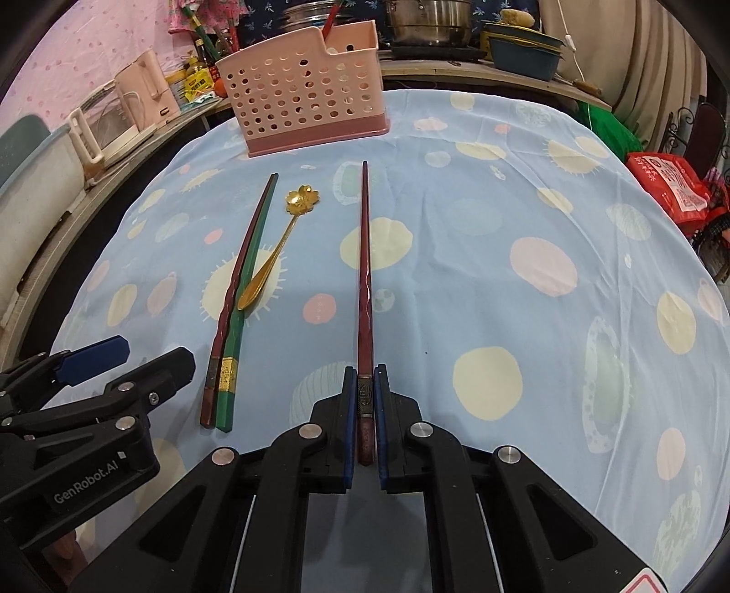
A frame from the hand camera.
Give me the depth of the surface at (156, 439).

approx. 0.118 m

Give me the depth of the surface at (434, 498).

approx. 0.051 m

Give me the depth of the surface at (281, 132).

approx. 0.281 m

Give me the depth of the surface at (325, 335).

approx. 0.145 m

Give me the depth of the surface at (293, 397).

approx. 0.128 m

